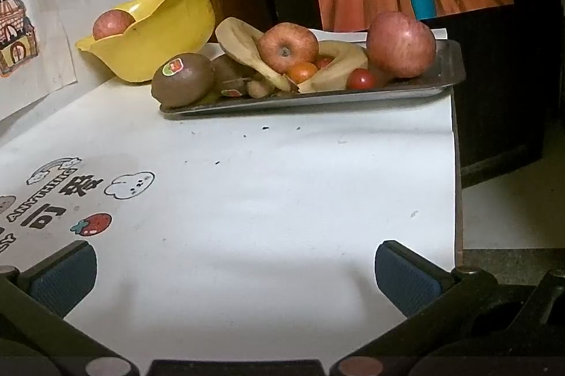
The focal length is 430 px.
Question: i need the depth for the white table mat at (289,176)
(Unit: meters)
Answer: 0.290 meters

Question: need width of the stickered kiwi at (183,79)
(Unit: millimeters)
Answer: 65 millimeters

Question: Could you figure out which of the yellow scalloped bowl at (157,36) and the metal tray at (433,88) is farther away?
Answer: the yellow scalloped bowl

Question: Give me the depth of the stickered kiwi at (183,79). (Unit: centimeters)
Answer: 40.6 centimeters

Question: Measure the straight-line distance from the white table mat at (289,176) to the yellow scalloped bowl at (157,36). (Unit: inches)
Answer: 12.4 inches

